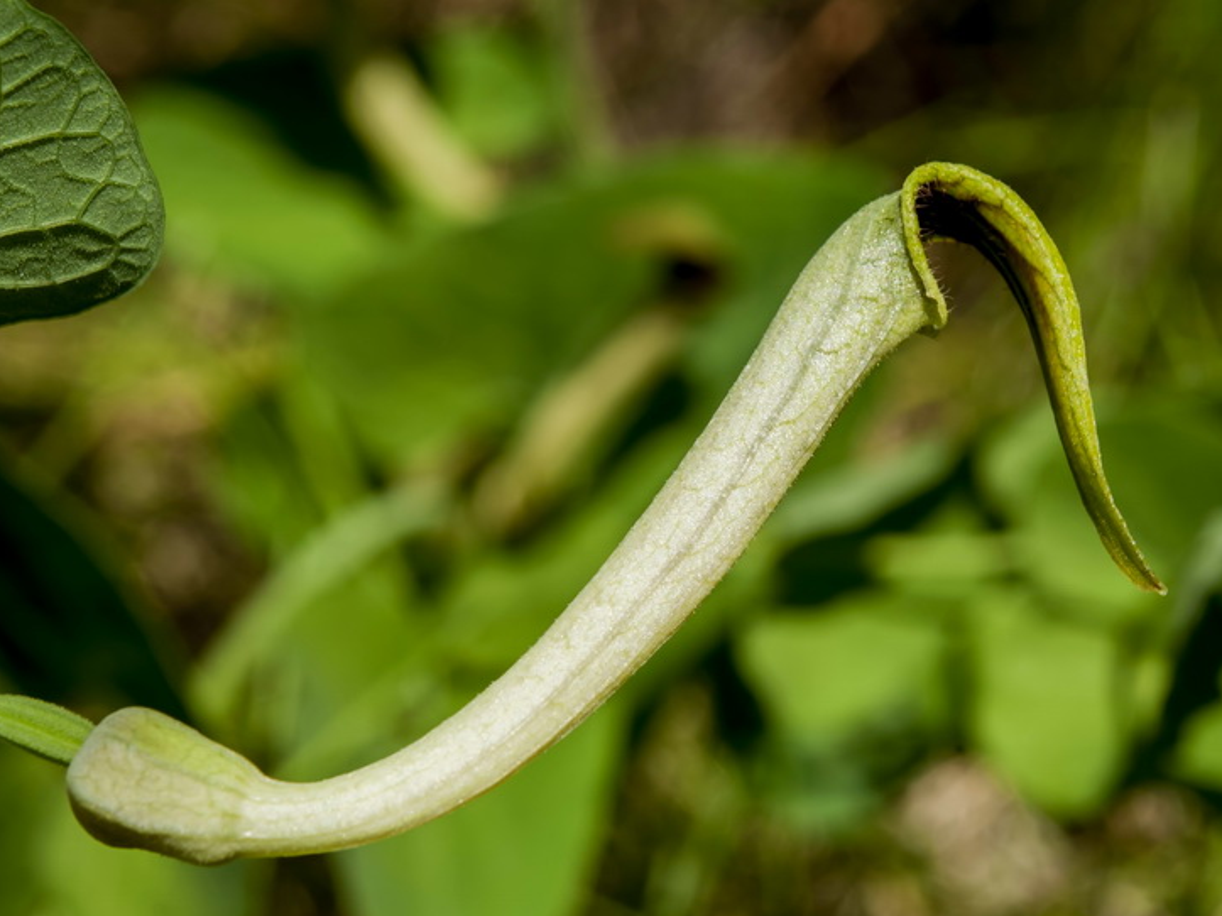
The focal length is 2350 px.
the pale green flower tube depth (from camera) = 8 cm
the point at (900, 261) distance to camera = 8 cm
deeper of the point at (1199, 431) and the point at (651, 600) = the point at (1199, 431)
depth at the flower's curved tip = 8 cm
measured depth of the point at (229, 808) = 8 cm
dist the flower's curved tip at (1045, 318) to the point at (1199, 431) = 4 cm
